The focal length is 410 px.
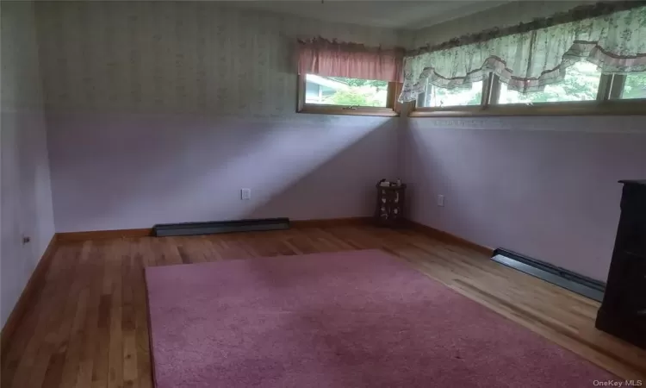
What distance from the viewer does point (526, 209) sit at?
10.5 ft

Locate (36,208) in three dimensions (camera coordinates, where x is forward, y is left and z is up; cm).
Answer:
(279, 193, -10)

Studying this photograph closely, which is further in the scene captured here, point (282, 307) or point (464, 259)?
point (464, 259)

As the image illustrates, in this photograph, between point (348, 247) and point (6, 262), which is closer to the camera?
point (6, 262)

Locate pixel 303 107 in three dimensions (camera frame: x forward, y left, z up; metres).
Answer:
(4.17, 0.20, 0.87)

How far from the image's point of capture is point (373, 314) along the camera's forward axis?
232 centimetres

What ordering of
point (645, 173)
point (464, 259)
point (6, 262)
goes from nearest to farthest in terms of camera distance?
1. point (6, 262)
2. point (645, 173)
3. point (464, 259)

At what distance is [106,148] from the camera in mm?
3559

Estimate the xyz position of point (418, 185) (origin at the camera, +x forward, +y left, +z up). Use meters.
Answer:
(4.42, -1.02, 0.09)

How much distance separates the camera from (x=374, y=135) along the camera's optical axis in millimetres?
4508

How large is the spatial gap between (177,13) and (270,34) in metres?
0.84

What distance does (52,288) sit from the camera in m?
2.57

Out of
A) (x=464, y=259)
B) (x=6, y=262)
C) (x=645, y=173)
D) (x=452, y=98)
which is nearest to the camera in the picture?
(x=6, y=262)

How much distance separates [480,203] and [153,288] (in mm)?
2696

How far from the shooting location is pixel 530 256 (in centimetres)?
321

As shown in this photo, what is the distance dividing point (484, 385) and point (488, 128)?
2.37 metres

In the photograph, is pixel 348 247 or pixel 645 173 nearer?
pixel 645 173

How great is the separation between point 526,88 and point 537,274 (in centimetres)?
135

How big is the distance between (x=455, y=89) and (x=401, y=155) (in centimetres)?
111

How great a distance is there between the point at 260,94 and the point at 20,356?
2834 millimetres

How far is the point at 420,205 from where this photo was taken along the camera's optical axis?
4.38m

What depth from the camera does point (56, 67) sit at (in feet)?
10.9

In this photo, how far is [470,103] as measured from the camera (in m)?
3.75
